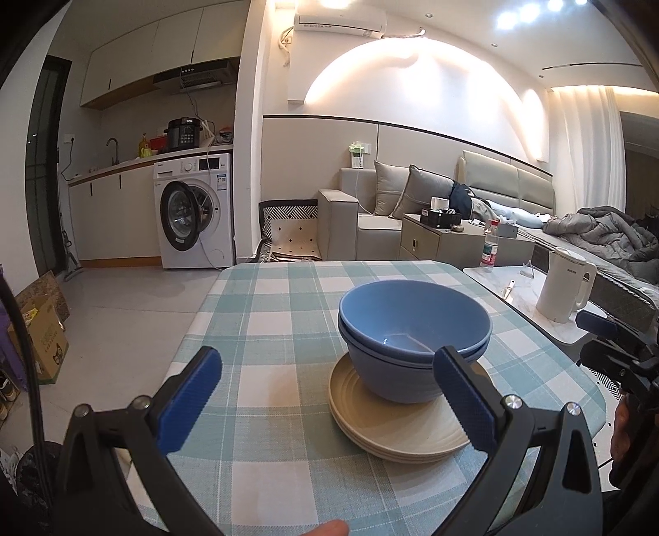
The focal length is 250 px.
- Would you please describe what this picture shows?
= It shows a small apartment seen from behind a pair of gripper jaws, with bowls and plates stacked on a checked tablecloth, a kitchen area with a washing machine on the left, and a sofa and bed further back.
- How far away does pixel (266,213) sit from the point where this was shot (centimetres)? A rough figure will do.
= 219
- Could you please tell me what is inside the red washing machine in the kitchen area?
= The washing machine is actually white rather than red, and its contents can't be made out clearly.
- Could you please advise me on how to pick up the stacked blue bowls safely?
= Grip the stack gently but firmly by its sides and lift it straight up, keeping it level so the bowls don't slip.
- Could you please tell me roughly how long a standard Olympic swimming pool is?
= About 50 metres.
- Tell me the distance from the viewpoint to pixel (136,326). [centimetres] A rough figure will do.
= 105
- Quick sanity check: the marble side table at (519,285) more than 70 cm out from the camera? (yes/no)
= Yes.
